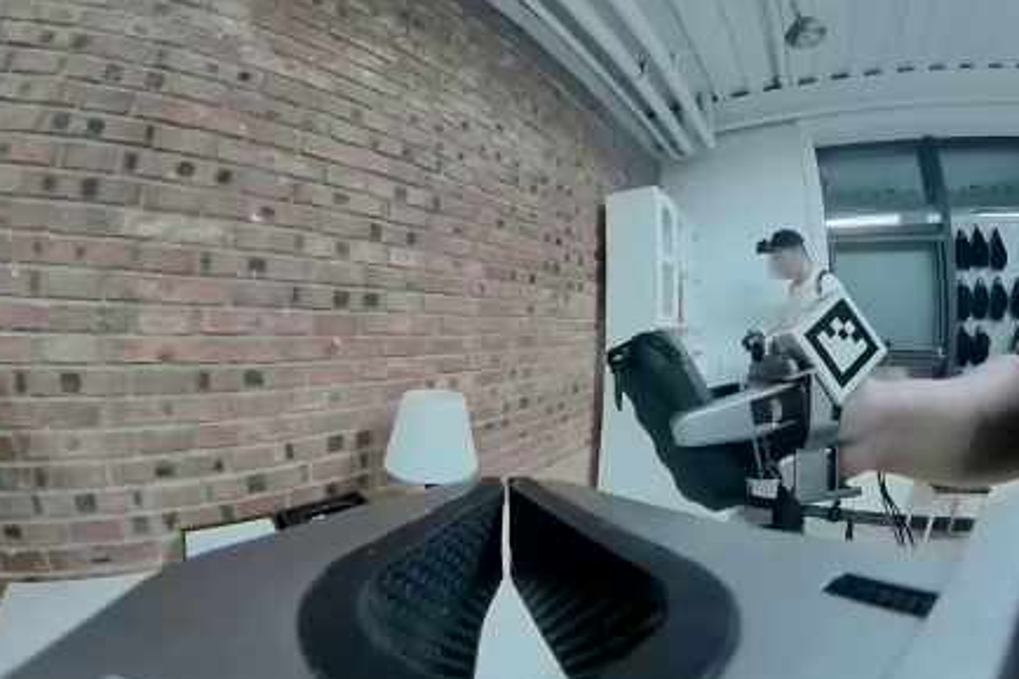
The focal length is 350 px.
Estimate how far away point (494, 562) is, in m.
0.095
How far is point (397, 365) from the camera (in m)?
0.931
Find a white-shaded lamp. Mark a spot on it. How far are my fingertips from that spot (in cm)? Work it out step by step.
Where the fingertips would meet: pixel (523, 461), depth ≈ 11.0 cm
White-shaded lamp: pixel (430, 449), depth ≈ 72.6 cm
Ahead = object depth - fingertip depth = 72.6 - 11.0 = 61.6 cm
Right of the fingertips ≈ -15.5 cm
Down from the fingertips ≈ 27.4 cm
Straight-line distance = √(ahead² + right² + down²) = √(61.6² + (-15.5)² + 27.4²) = 69.2 cm
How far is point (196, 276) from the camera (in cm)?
58.2
